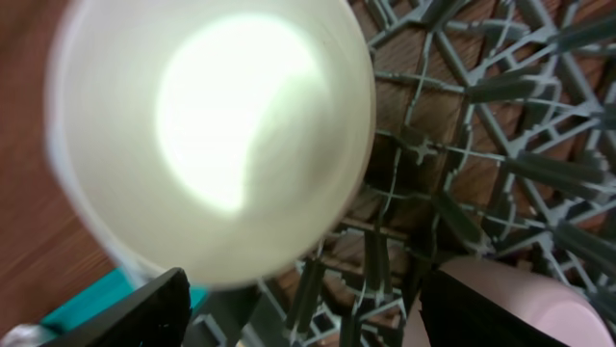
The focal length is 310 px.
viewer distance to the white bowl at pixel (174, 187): 13.8 centimetres
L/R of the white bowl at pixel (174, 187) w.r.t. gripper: Left
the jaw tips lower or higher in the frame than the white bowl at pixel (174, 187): Lower
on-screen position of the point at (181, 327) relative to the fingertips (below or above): Below
